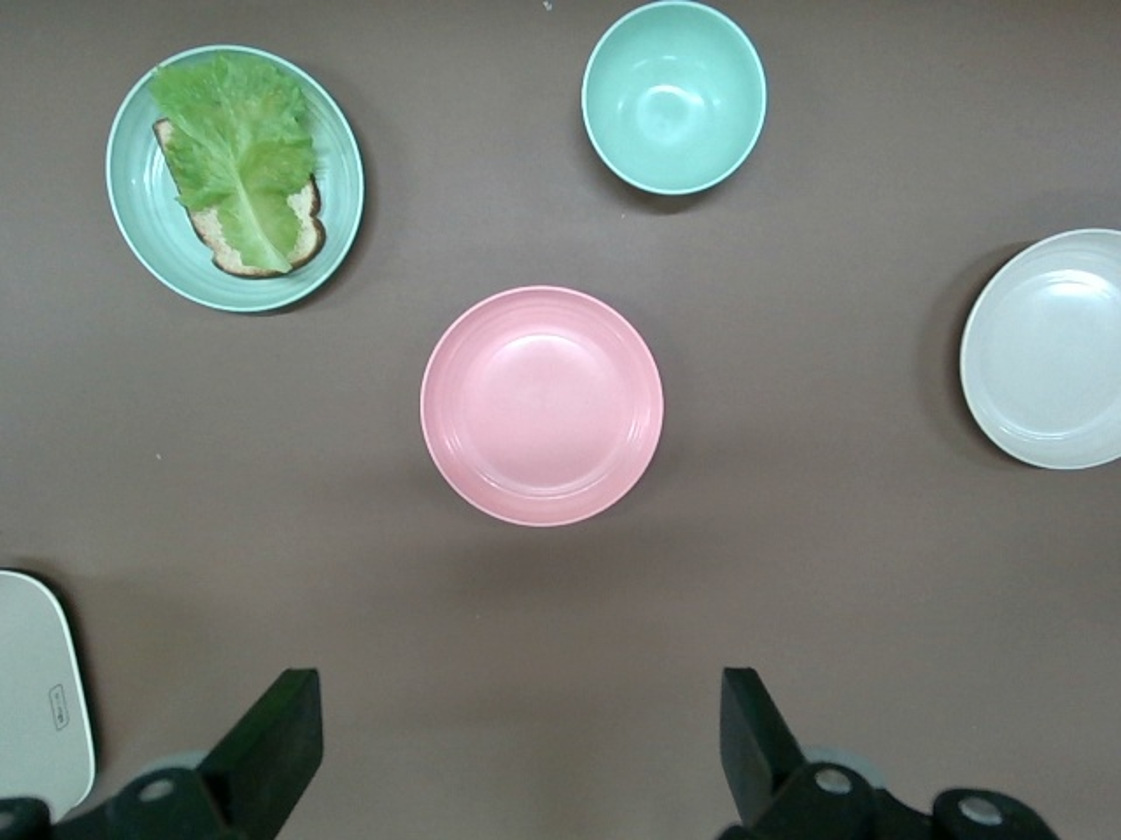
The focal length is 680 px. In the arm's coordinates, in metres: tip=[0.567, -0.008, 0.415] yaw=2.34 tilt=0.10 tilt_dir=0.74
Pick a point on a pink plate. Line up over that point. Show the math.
Pink plate: pixel (543, 385)
Where the gripper would land: (555, 410)
Error right in the image ≈ -0.009 m
Error up in the image ≈ 0.021 m
Image right, in the arm's axes = (cos(yaw), sin(yaw)) = (cos(2.34), sin(2.34)) = (-0.696, 0.718)
Image up, in the arm's axes = (-sin(yaw), cos(yaw)) = (-0.718, -0.696)
Move = error right * image right + error up * image up = -0.009 * (-0.696, 0.718) + 0.021 * (-0.718, -0.696) = (-0.009, -0.021) m
Target = tip + move = (0.567, -0.008) + (-0.009, -0.021) = (0.558, -0.029) m
Length of the move = sqrt((-0.009)^2 + (-0.021)^2) = 0.023 m
Already lined up (within 0.02 m)? 0.023 >= 0.02, so no
